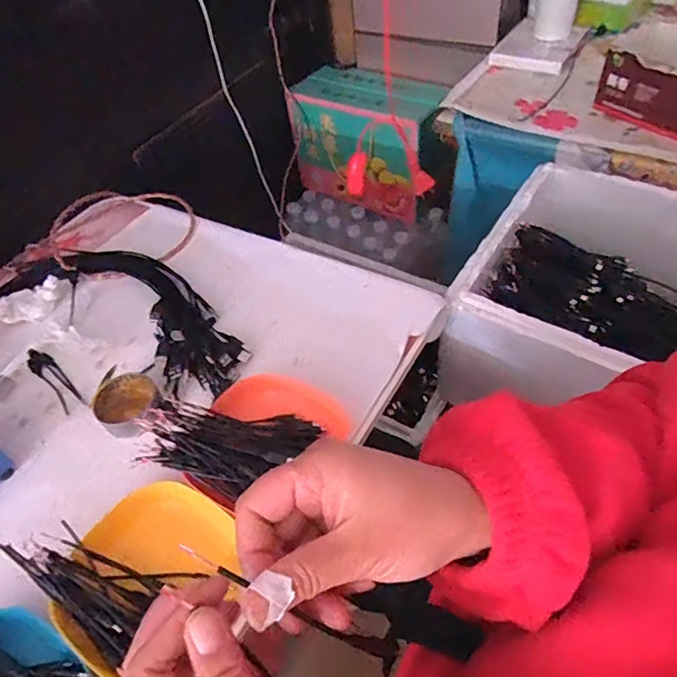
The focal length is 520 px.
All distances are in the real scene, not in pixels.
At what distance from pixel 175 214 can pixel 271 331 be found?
1.007 feet

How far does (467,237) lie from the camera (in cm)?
104.6

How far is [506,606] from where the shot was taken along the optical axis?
0.859 feet

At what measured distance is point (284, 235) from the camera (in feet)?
3.784

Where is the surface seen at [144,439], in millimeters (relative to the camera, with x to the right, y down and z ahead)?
(-175, 91, 473)

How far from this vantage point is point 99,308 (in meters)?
0.668

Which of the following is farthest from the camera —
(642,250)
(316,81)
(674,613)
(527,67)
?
(316,81)

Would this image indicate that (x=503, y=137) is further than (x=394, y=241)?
No

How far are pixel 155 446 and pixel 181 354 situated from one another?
134mm

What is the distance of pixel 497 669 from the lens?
11.93 inches

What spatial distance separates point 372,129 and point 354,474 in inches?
35.21

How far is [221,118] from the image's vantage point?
3.207ft

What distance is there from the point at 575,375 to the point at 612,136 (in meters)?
0.427

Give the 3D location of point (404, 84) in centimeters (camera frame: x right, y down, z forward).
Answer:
(13.6, -52.5, 108.0)

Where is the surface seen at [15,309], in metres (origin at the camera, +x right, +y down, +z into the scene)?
(-0.404, -0.036, 0.657)

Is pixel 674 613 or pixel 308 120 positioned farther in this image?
pixel 308 120

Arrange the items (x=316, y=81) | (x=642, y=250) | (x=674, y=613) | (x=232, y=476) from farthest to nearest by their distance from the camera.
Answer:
(x=316, y=81) → (x=642, y=250) → (x=232, y=476) → (x=674, y=613)

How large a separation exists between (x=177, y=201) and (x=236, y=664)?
70.4 cm

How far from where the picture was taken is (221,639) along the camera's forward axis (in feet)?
0.719

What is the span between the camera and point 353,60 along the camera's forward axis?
3.753 ft

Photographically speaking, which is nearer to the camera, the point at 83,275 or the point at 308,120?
the point at 83,275

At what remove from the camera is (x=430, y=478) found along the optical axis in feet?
0.855

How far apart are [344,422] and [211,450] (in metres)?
0.128
